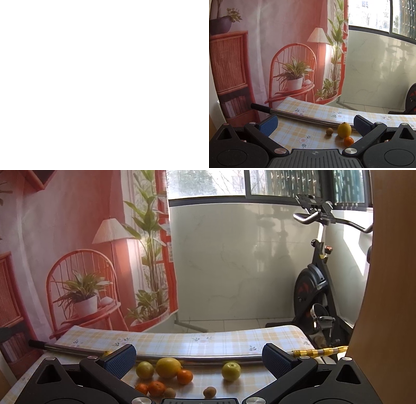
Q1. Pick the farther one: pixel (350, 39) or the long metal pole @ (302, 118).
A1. Pixel (350, 39).

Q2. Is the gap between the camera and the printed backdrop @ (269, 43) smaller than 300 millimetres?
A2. No.

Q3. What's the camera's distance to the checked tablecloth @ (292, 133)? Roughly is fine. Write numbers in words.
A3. Four hundred thirty-six millimetres.

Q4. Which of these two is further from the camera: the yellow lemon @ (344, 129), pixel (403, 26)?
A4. Pixel (403, 26).

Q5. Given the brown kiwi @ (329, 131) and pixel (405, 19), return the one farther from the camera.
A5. Pixel (405, 19).

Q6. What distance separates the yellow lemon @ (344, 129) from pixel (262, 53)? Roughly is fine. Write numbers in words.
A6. Five hundred fifty-three millimetres.

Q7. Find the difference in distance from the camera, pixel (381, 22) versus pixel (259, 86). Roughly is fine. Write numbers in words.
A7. Five hundred seventy-two millimetres.

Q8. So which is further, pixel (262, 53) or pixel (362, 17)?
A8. Pixel (362, 17).

